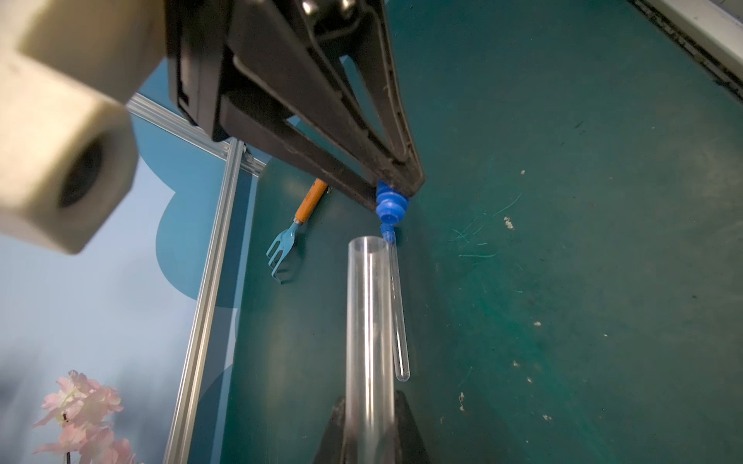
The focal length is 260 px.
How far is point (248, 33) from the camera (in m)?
0.078
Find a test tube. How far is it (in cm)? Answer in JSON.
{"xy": [370, 430], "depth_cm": 7.3}
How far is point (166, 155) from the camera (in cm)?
61.6
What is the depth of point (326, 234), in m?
0.408
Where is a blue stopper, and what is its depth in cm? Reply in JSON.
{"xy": [390, 202], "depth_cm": 10.6}
